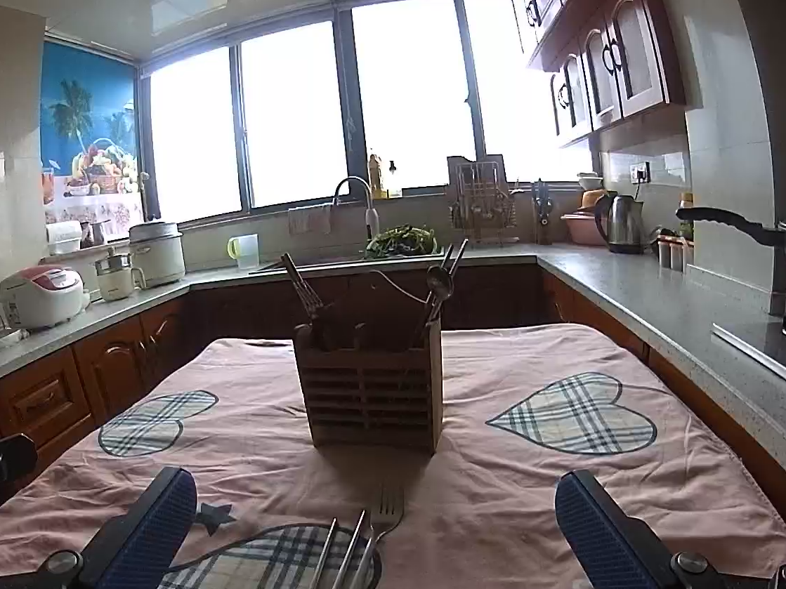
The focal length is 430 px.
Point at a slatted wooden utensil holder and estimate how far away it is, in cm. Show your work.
Pixel: (362, 396)
Edge pixels: (304, 400), (441, 386)
Size in pixels = √((441 − 304)² + (400 − 386)²) = 138 px
True size ≈ 15.1 cm
Distance from the camera = focal length × true size / size in pixels = 430 × 15.1 / 138 = 47.1 cm
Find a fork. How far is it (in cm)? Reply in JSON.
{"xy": [385, 514], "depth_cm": 35.8}
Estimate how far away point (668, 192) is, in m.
1.283
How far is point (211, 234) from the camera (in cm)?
228.3
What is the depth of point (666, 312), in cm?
65.8
